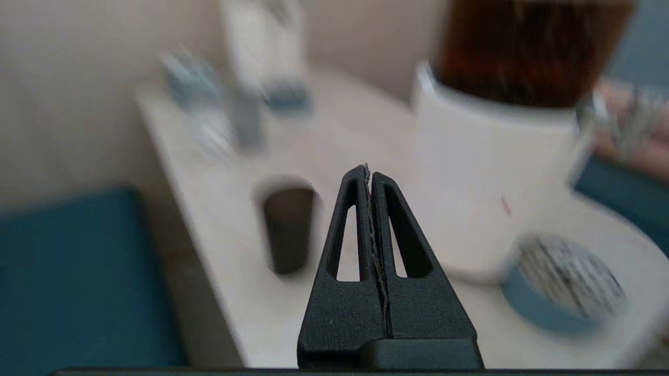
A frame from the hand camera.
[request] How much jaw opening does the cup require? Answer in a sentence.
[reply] Measured across, the cup comes to 55 mm.
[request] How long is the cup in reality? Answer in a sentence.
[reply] In real life, the cup is about 119 mm long.
